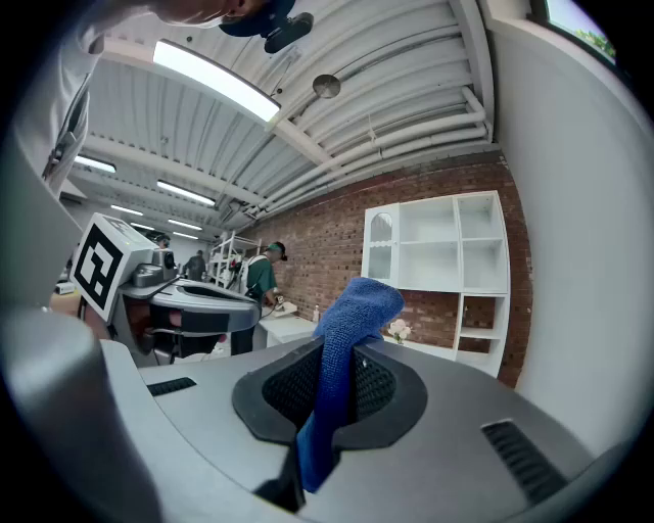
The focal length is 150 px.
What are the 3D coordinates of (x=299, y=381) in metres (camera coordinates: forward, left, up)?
(0.071, 0.019, -0.067)

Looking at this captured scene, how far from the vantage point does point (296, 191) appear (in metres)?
2.142

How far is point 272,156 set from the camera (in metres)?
1.917

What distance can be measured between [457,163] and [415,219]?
2.394ft

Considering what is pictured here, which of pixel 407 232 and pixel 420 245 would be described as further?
pixel 407 232

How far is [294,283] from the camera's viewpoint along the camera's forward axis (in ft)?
7.311

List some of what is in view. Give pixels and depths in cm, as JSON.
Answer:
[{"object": "cloth", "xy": [346, 338], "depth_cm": 9.0}]

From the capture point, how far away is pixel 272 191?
2.841 m

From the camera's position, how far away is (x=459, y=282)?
0.765 m

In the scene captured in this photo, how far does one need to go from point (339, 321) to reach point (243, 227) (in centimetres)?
490.5

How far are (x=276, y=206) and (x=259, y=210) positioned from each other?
535 millimetres

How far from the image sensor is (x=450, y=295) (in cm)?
101.1

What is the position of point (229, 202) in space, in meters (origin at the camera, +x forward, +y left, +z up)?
(3.148, 2.491, 1.361)

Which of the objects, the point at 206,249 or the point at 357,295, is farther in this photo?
the point at 206,249

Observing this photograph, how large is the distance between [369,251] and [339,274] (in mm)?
632

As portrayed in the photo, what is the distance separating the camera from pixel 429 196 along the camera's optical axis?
1.229 meters

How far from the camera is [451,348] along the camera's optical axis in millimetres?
912

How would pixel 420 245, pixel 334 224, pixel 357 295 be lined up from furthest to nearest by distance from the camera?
pixel 334 224 → pixel 420 245 → pixel 357 295
